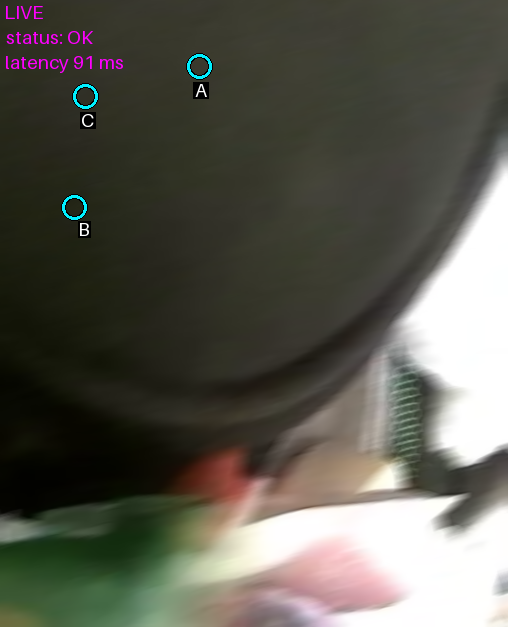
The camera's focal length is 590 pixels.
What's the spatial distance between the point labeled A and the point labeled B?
About 27 mm.
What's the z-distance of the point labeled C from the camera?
About 75 mm.
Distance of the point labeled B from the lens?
About 78 mm.
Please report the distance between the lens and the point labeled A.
About 80 mm.
